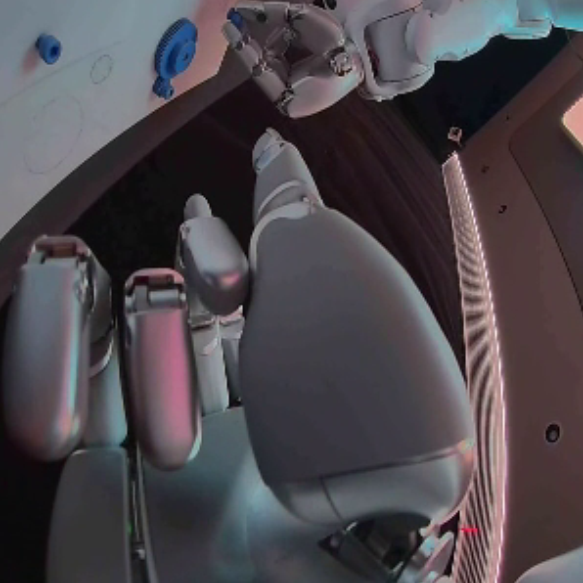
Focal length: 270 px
[request] The surface at <175, 51> is how far from the camera?
[reply] 21.2cm.
[request] The surface at <382, 120> is how far from the camera?
[reply] 193.5cm.
[request] The surface at <126, 83> is how far from the camera?
[reply] 19.6cm.
[request] The surface at <79, 20> is how far from the camera?
[reply] 10.3cm.
